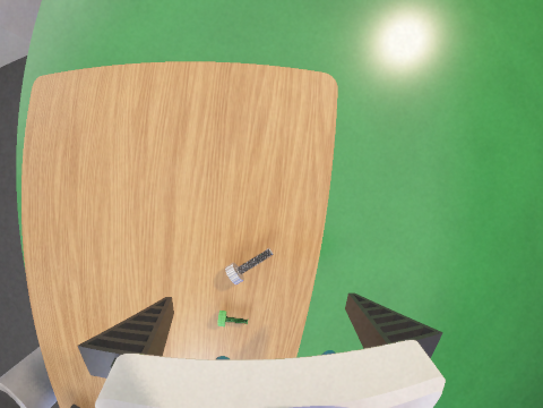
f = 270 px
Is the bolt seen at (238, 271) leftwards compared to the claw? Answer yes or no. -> Yes
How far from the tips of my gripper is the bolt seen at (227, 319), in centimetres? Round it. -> 7 centimetres
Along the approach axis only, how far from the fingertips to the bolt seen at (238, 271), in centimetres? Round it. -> 5 centimetres
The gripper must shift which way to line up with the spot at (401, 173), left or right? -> Right
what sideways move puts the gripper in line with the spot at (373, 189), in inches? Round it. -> 3 inches to the right
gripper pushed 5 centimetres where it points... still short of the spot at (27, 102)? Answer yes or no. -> Yes
